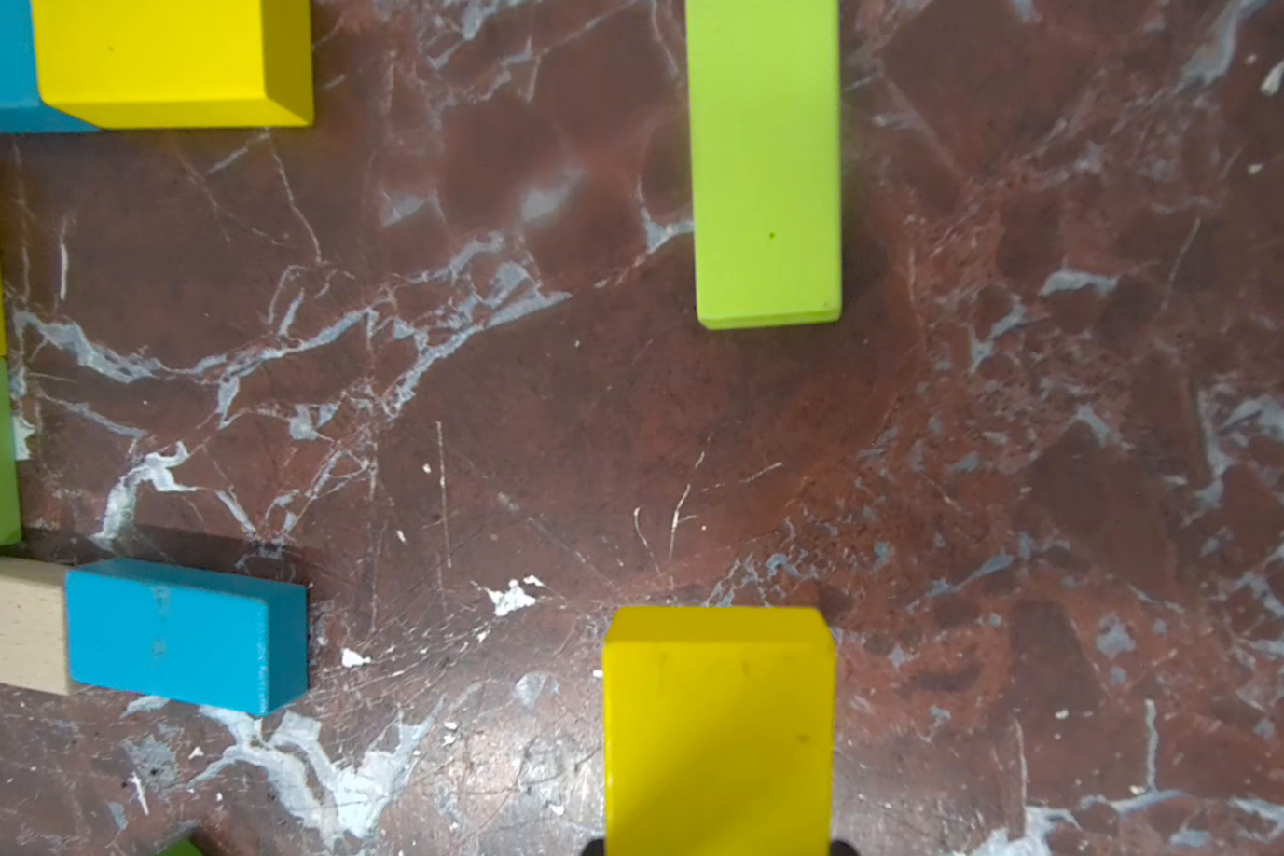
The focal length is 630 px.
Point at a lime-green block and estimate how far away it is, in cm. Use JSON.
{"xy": [762, 27], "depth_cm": 12.3}
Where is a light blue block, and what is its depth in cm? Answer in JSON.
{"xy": [177, 633], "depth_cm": 16.2}
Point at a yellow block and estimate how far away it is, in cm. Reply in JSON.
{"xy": [718, 680], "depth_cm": 8.1}
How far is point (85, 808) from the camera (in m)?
0.19
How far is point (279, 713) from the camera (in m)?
0.18
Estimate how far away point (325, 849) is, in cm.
18.2
